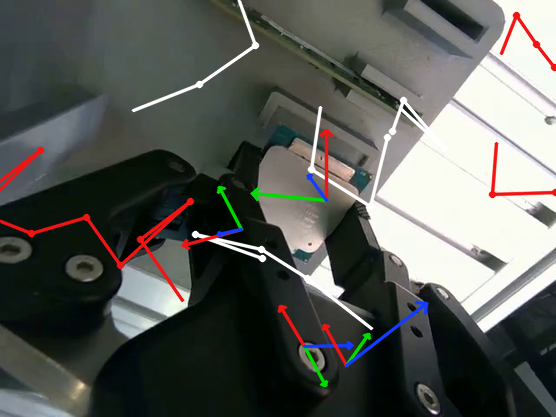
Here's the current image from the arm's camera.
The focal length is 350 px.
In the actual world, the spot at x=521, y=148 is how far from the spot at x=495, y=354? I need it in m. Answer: approx 0.13m
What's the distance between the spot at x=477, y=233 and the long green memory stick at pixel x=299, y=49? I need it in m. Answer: Around 0.15m.
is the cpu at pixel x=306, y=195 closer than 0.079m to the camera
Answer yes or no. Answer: no
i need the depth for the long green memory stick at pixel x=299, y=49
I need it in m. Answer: I'd estimate 0.13m.
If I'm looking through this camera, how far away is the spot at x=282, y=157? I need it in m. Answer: Estimated at 0.14m.
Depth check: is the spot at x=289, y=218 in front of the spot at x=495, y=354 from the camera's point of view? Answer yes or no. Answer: no
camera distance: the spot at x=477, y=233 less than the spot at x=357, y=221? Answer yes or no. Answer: no
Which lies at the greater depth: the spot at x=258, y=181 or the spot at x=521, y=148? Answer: The spot at x=521, y=148 is the more distant one.
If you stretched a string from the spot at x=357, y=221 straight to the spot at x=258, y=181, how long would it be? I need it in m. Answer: My estimate is 0.04m.
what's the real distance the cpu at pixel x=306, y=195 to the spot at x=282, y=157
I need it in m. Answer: Looks like 0.02m.
